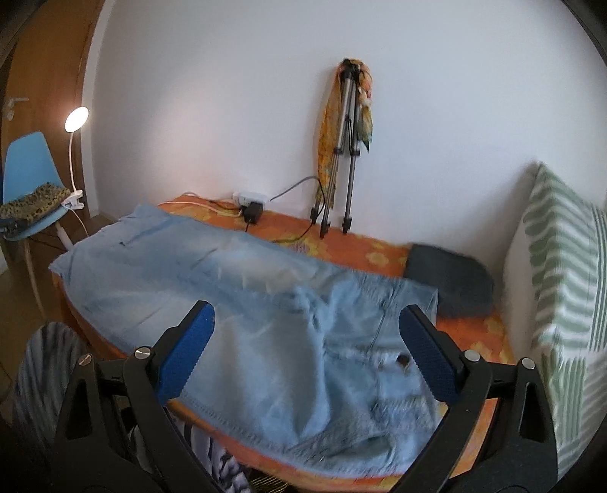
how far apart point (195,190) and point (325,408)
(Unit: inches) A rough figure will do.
approximately 36 inches

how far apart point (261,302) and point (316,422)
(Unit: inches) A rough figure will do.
approximately 9 inches

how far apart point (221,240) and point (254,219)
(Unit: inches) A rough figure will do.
approximately 5 inches

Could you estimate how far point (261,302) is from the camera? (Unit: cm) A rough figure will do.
approximately 38 centimeters

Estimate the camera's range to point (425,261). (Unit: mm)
approximately 559 millimeters

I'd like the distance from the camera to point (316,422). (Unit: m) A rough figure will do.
approximately 0.22 meters

